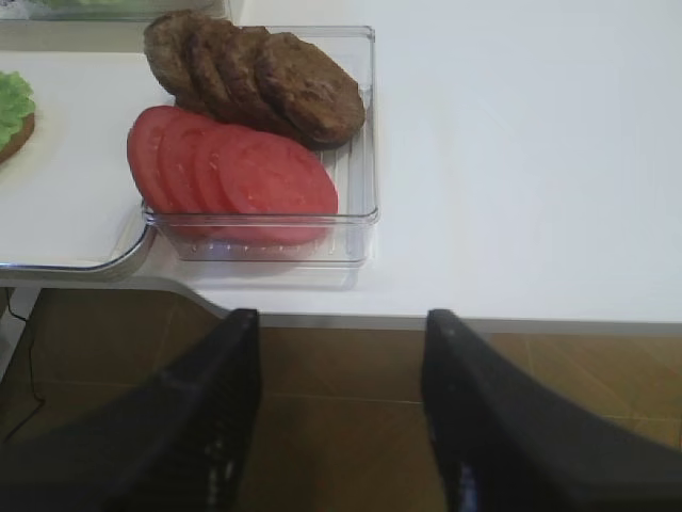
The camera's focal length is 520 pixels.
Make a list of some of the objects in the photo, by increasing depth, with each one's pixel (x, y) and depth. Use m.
red tomato slice: [144, 140], 0.297 m
red tomato slice: [207, 182], 0.302 m
red tomato slice: [183, 134], 0.315 m
red tomato slice: [258, 173], 0.319 m
brown meat patty: [165, 40], 0.332 m
clear plastic container: [345, 238], 0.337 m
brown meat patty: [237, 60], 0.341 m
brown meat patty: [204, 47], 0.344 m
white tray: [70, 201], 0.355 m
brown round patty: [303, 83], 0.362 m
brown round patty: [19, 139], 0.378 m
green lettuce: [16, 104], 0.387 m

